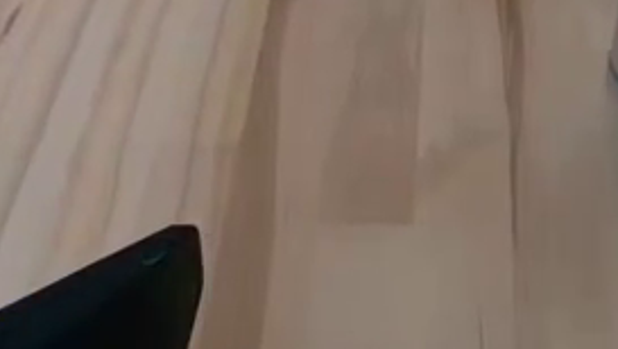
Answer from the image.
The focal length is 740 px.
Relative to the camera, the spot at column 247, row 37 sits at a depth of 0.43 metres.
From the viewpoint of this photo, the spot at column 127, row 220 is 0.38 metres away.
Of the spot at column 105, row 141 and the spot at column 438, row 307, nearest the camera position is the spot at column 438, row 307.
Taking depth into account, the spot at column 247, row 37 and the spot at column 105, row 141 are 0.10 metres apart.
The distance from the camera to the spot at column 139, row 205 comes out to 0.38 metres.
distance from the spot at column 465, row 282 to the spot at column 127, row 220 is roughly 0.17 metres
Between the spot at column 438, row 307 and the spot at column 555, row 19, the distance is 0.18 metres.
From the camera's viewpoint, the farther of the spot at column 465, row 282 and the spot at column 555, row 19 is the spot at column 555, row 19.
